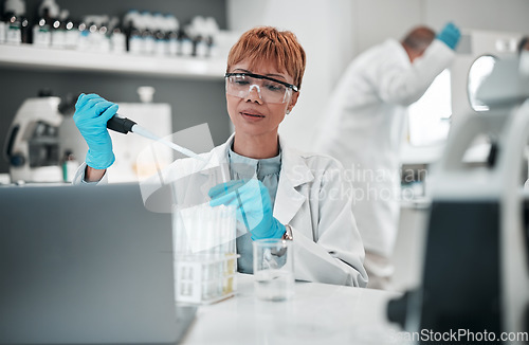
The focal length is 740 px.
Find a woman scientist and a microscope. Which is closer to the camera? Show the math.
Woman scientist: at (260, 164), depth ≈ 170.2 cm
Microscope: at (37, 140), depth ≈ 253.5 cm
Depths: 170.2 < 253.5
Closer: woman scientist
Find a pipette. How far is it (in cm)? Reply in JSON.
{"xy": [144, 132], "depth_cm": 141.5}
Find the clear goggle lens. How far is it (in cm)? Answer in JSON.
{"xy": [258, 87], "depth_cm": 161.1}
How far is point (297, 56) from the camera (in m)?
1.683
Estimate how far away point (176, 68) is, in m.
2.823
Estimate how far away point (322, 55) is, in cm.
266.5
